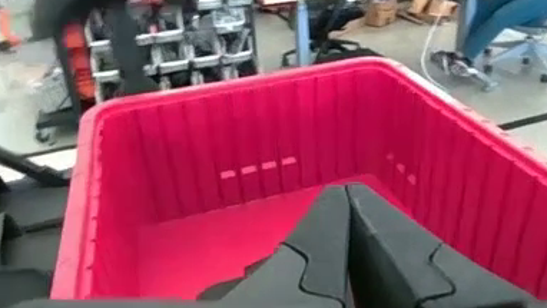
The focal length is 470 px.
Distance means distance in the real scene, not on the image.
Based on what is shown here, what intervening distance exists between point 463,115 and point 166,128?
0.383 metres

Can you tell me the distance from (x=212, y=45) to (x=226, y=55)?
0.098 meters

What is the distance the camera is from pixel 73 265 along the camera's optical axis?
0.366 metres

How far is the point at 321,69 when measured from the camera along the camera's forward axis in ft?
2.217

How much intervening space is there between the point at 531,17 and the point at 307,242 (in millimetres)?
3352

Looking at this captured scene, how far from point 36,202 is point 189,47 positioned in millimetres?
1741

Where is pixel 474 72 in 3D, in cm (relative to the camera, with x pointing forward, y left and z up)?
(285.5, -128.0, 51.9)

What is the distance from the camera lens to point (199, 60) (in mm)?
2388

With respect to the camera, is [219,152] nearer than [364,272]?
No

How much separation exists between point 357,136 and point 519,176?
12.48 inches

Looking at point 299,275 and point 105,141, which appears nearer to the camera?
point 299,275

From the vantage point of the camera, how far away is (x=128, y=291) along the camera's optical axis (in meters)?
0.505

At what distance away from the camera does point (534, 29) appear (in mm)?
2926

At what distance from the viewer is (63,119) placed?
2891 mm

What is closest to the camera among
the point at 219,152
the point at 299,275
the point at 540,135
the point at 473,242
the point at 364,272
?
the point at 299,275

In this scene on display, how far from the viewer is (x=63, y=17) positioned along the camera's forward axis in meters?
0.358

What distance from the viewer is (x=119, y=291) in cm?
46.0

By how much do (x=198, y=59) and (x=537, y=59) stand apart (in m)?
2.356

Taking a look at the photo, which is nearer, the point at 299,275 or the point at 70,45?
the point at 299,275

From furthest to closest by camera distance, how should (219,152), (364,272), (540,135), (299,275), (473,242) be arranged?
(540,135)
(219,152)
(473,242)
(364,272)
(299,275)

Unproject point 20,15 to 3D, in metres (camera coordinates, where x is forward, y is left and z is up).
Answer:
(2.443, 1.321, 0.730)

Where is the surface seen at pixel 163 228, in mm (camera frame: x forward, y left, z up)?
(697, 159, -108)

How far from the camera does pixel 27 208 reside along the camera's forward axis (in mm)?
721
